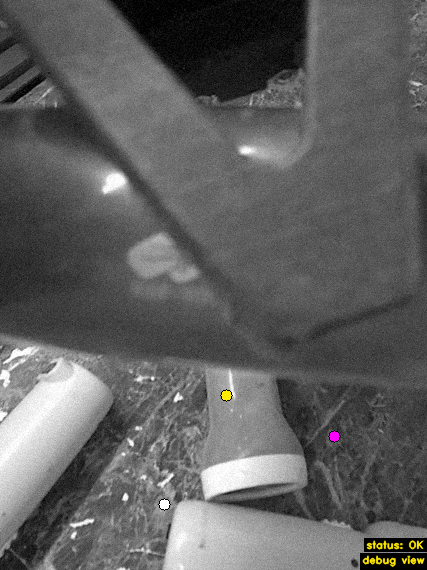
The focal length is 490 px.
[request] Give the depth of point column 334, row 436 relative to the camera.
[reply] approx. 30.4 cm
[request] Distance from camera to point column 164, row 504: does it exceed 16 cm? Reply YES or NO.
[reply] YES
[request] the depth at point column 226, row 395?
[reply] approx. 27.2 cm
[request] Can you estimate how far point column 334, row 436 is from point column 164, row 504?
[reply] approx. 9.2 cm
